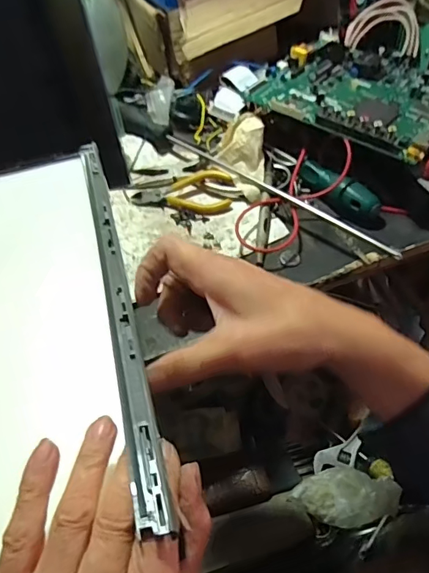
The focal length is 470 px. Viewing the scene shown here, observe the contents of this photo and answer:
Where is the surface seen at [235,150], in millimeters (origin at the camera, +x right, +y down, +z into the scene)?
(22, -139, 504)

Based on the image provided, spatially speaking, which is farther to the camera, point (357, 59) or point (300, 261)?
point (357, 59)

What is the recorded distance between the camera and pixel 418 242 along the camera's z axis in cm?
45.9

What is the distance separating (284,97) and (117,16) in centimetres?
24.5

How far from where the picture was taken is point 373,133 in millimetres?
459

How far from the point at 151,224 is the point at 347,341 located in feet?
0.90

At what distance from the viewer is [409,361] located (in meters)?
0.29

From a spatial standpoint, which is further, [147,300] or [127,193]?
[127,193]

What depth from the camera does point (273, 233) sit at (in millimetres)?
471

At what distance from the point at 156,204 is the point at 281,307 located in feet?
0.89

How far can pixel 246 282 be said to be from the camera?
0.937ft

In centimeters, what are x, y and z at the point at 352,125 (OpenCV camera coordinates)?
(13.1, -15.1, 46.9)

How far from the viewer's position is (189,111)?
589 mm

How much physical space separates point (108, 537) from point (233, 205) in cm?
36.7

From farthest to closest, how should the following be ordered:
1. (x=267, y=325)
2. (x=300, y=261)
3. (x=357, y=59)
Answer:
(x=357, y=59)
(x=300, y=261)
(x=267, y=325)

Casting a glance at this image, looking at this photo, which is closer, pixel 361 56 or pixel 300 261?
pixel 300 261

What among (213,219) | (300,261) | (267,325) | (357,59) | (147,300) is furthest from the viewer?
(357,59)

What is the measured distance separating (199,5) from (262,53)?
0.343ft

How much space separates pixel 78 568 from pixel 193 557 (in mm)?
57

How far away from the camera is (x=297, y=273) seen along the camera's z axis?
0.44 metres

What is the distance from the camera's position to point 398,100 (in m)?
0.51

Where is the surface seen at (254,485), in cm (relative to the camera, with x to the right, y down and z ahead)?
(3.9, 19.6, 44.3)

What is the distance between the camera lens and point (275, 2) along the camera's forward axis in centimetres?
60.1
